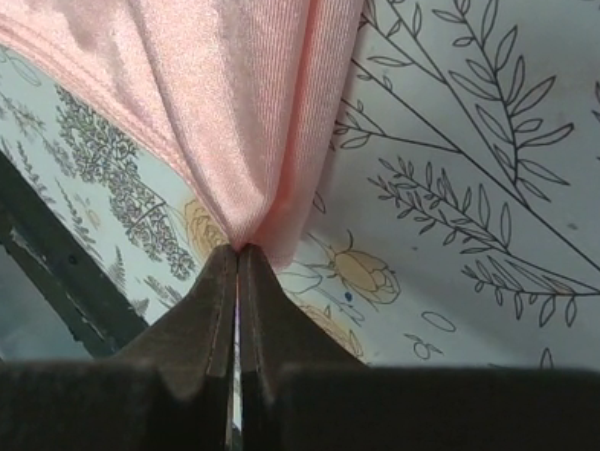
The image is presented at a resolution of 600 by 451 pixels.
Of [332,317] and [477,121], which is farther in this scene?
[332,317]

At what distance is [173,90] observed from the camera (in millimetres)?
152

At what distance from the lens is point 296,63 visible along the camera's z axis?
124 mm

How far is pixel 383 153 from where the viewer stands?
0.416 feet

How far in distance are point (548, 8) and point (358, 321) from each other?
9.9 cm

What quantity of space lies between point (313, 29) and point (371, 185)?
1.45 inches

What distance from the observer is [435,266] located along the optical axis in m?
0.136

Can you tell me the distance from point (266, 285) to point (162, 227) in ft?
0.365

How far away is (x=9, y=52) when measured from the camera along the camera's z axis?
22.1 centimetres

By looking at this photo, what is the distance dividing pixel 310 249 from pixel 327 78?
55mm

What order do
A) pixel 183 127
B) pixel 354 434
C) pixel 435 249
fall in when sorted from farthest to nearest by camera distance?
1. pixel 183 127
2. pixel 435 249
3. pixel 354 434

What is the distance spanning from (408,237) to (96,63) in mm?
105

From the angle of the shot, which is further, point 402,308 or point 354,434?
point 402,308

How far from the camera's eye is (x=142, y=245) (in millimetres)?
236

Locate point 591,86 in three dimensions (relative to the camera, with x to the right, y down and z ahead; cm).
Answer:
(4.4, -2.1, 9.3)

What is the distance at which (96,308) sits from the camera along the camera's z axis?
32.7 cm

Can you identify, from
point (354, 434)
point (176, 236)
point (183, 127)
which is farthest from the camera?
point (176, 236)

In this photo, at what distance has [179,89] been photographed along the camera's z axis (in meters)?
0.150

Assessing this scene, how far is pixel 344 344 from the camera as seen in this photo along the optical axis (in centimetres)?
17.8

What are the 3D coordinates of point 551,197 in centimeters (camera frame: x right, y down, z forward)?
(4.3, -0.5, 10.8)

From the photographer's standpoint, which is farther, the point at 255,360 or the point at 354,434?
the point at 255,360

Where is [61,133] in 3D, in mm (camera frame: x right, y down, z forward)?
(-95, -36, 230)

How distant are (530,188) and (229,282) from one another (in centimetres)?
5.7
